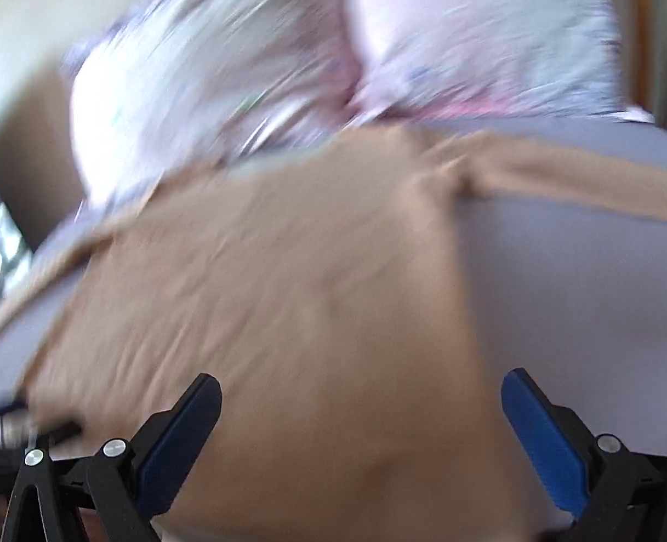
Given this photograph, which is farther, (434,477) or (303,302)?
(303,302)

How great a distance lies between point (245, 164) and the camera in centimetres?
46.5

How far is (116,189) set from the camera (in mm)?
510

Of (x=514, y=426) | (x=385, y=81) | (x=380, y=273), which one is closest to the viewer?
(x=514, y=426)

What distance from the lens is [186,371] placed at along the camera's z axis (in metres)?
0.20

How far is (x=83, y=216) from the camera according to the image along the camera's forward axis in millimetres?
558

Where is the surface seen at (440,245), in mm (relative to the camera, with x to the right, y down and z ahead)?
(72, -17, 221)

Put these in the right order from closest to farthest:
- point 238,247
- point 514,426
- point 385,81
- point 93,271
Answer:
point 514,426
point 238,247
point 93,271
point 385,81

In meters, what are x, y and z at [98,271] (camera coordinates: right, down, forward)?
(-0.283, -0.001, 0.334)

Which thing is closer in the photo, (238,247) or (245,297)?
(245,297)

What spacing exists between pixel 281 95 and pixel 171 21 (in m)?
0.23

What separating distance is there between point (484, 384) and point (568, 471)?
0.09 m

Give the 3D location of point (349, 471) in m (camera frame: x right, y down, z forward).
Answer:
(0.006, 0.087, 0.129)

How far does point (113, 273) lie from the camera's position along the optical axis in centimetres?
32.0

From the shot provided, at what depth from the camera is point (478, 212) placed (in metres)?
0.25

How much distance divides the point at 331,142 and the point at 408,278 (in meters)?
0.30

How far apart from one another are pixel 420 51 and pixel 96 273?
492 mm

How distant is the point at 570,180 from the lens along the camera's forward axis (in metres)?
0.26

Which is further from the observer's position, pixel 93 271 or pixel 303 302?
pixel 93 271

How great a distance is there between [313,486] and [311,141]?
1.426 feet

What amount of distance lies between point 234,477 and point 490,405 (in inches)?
4.98

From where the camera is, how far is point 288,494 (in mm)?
126

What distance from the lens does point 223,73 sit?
400 mm
